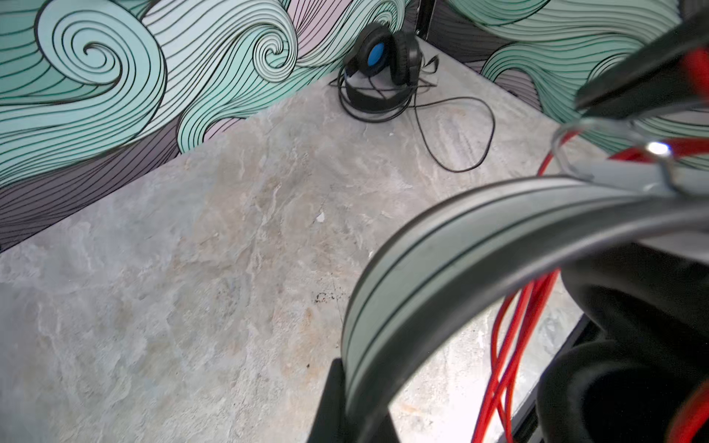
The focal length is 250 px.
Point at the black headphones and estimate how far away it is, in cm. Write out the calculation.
Pixel: (380, 50)
Edges: (344, 59), (418, 81)
Size in the image = sqrt((418 - 344)**2 + (81 - 59)**2) = 77 px
Actual size ~ 18.1 cm
Distance = focal length * actual size / size in the image = 250 * 18.1 / 77 = 58.8 cm
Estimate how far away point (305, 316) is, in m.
0.39
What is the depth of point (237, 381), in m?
0.35
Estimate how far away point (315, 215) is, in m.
0.47
